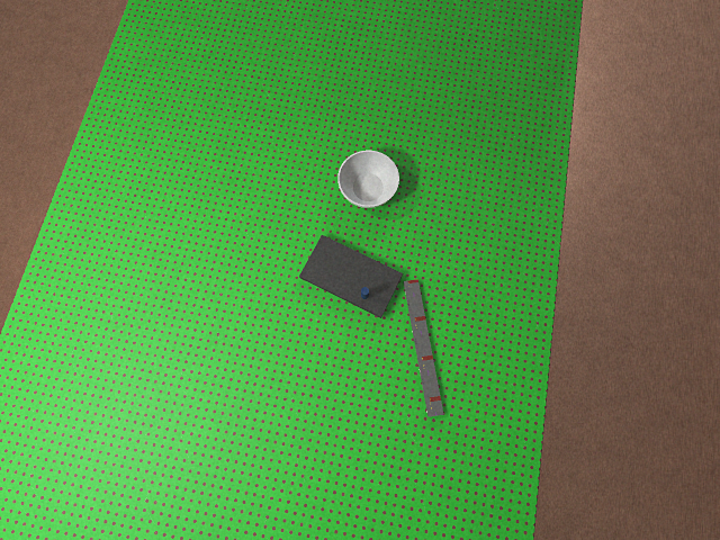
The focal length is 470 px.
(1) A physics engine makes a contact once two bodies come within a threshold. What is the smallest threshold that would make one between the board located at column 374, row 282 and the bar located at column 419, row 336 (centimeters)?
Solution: 0.7 centimetres
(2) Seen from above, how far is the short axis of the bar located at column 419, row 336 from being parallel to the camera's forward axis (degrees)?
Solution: 81 degrees
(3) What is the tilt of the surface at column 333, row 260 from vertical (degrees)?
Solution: 90 degrees
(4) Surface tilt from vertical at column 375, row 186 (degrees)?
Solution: 90 degrees
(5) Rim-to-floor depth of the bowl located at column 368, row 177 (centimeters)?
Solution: 3.8 centimetres
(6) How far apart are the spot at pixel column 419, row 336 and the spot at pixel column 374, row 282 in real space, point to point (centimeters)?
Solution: 11.6 centimetres
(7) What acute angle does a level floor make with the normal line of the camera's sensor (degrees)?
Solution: 76 degrees
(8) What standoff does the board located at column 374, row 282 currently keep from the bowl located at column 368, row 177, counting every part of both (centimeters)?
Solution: 7.0 centimetres
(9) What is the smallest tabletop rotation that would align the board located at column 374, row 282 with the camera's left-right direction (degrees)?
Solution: 27 degrees
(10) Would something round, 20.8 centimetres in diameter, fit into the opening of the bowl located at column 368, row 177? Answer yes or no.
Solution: no
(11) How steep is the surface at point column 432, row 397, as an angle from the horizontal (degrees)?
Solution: 1 degree
